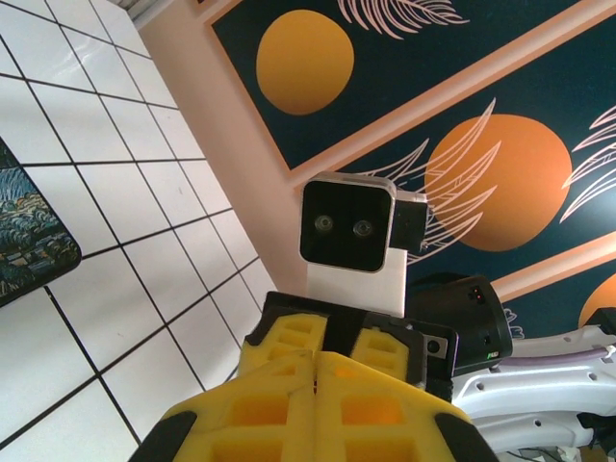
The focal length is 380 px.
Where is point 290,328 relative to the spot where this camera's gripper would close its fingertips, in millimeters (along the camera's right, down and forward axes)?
(-8, 4, 60)

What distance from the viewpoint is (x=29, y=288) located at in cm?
22.0

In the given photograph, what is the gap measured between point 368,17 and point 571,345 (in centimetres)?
57.8

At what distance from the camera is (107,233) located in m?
0.403

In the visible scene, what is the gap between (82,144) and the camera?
1.405 feet

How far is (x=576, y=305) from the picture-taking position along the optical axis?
26.22 inches

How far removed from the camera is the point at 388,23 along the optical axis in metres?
0.640

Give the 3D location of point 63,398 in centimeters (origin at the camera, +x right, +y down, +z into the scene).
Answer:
(-18.7, 12.7, 29.0)

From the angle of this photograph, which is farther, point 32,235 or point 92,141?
point 92,141

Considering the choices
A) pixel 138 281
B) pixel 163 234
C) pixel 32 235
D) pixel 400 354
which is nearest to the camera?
pixel 400 354

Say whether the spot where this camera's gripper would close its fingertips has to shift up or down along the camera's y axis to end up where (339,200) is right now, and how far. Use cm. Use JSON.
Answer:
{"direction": "up", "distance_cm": 4.8}

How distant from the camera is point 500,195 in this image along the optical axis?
0.653 meters

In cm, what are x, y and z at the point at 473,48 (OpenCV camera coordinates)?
(27.4, -30.3, 61.9)

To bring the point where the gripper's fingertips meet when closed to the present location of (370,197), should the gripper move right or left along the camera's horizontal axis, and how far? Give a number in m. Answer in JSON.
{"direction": "right", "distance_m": 0.025}

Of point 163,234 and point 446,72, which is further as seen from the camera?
point 446,72

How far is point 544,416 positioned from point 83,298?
43.2 cm

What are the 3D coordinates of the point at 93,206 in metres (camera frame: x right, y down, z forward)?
(-0.227, -0.029, 0.404)

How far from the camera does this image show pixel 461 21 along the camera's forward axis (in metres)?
0.615

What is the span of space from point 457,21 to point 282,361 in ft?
2.290

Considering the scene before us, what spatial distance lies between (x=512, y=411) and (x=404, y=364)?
0.252 meters

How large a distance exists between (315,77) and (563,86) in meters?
0.405

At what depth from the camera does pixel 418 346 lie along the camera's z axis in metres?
0.149

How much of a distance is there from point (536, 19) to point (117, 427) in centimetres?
77.1

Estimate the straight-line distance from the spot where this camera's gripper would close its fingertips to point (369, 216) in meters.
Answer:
0.084

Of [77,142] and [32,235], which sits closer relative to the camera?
[32,235]

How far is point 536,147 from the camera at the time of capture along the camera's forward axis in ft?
2.054

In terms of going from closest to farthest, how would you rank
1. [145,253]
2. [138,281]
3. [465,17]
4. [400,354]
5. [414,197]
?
[400,354]
[414,197]
[138,281]
[145,253]
[465,17]
